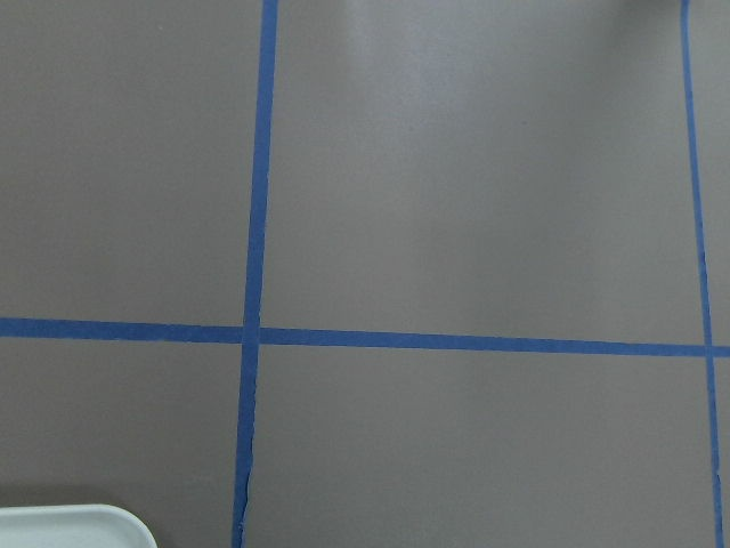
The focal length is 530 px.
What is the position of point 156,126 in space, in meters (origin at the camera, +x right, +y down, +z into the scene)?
(-0.123, -0.089, 0.313)

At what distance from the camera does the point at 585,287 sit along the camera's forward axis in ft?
1.380

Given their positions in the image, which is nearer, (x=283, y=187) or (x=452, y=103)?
(x=283, y=187)

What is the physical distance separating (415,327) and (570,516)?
7.31 inches

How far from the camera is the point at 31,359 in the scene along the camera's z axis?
275 mm

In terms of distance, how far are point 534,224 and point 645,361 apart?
15.0 cm

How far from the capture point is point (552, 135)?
0.427 metres

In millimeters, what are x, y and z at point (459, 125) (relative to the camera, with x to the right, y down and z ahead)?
(69, -113, 394)

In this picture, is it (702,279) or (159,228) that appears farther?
(702,279)

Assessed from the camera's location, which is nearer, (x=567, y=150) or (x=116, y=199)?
(x=116, y=199)

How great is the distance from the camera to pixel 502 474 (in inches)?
14.62

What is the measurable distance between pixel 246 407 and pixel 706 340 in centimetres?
40.0

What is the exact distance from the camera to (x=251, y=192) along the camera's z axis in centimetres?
32.9

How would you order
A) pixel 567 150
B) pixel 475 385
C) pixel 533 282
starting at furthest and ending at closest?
pixel 567 150
pixel 533 282
pixel 475 385

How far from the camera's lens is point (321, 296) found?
1.109ft

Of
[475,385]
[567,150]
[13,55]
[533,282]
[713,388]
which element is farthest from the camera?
[713,388]

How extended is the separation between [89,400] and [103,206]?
0.106 meters

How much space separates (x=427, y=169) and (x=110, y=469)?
0.272 metres

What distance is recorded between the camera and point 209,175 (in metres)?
0.321

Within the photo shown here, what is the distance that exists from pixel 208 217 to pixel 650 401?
37.2cm

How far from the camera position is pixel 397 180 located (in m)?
0.369

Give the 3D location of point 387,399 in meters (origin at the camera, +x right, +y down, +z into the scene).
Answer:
(0.014, 0.079, 0.346)

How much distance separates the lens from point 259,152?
0.334m
